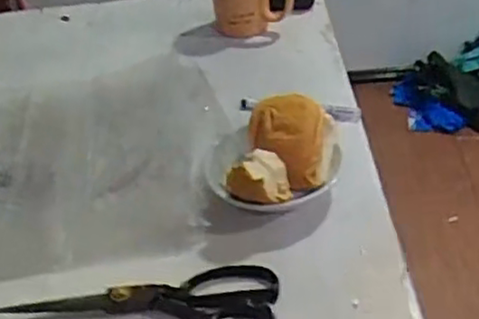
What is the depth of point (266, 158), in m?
0.613
